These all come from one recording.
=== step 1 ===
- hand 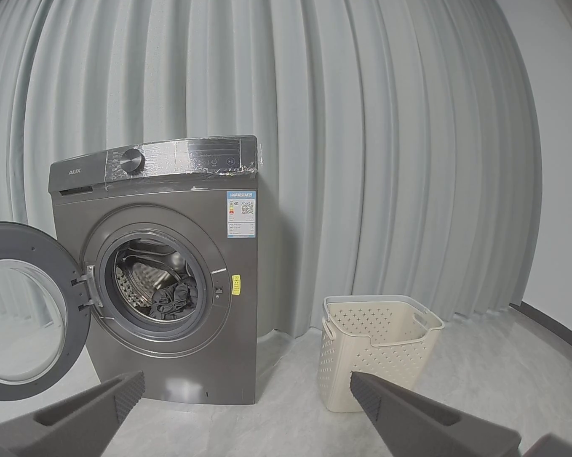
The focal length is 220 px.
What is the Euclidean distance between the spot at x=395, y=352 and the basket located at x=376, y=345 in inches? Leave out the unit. 3.2
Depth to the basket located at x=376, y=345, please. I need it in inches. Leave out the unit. 21.9
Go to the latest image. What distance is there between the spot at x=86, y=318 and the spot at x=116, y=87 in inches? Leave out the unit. 40.8
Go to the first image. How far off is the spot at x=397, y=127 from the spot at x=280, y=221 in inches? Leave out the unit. 28.5
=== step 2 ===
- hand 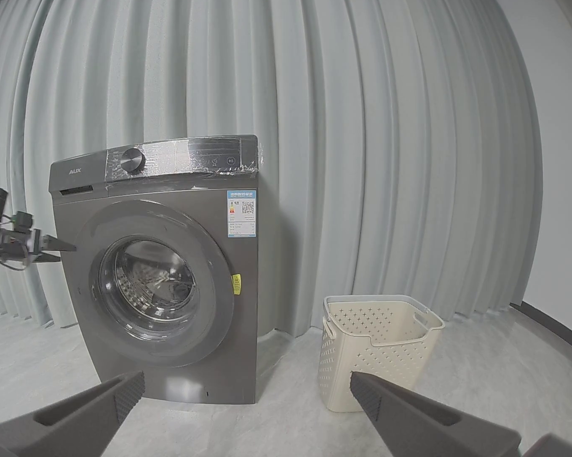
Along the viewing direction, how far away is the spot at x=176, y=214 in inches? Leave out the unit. 18.0
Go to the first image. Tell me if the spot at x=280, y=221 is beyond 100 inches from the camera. No.
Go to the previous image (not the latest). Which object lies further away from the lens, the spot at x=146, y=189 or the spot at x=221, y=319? spot at x=221, y=319
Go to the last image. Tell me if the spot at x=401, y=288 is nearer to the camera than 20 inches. No.
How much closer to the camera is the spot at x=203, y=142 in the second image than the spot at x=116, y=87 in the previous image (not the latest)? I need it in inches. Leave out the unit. 11.4
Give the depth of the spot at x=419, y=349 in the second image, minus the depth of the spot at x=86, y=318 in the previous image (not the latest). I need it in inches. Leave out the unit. 7.0
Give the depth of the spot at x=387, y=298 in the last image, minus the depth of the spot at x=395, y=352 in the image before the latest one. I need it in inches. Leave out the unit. 9.8
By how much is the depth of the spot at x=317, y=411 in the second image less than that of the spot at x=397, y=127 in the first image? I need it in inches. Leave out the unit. 14.8
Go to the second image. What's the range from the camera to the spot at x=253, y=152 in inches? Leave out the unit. 19.2
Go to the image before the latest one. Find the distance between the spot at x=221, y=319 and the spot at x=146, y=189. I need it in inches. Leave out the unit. 15.2
